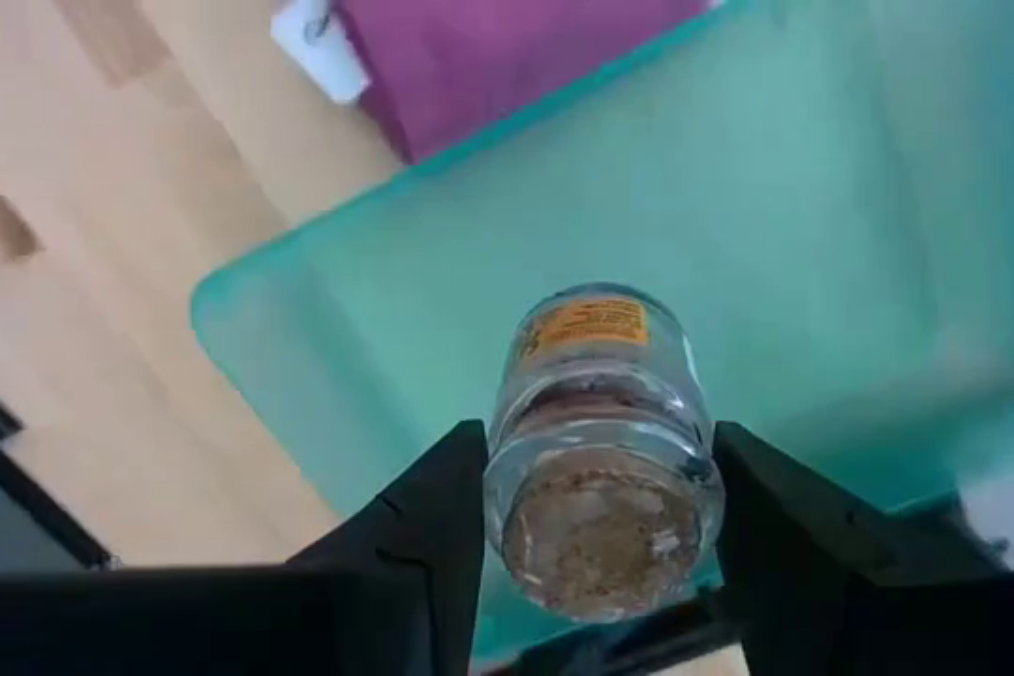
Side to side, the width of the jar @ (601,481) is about 32 millimeters.
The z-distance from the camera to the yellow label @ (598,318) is 110 millimeters.
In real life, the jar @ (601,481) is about 59 millimeters long.
